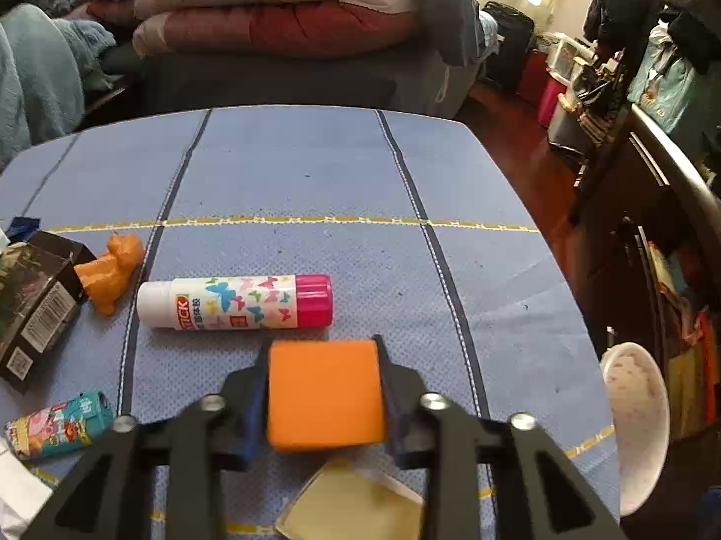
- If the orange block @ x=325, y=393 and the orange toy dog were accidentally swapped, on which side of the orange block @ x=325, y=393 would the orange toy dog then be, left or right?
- right
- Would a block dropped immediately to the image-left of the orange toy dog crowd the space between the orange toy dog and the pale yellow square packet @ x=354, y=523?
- no
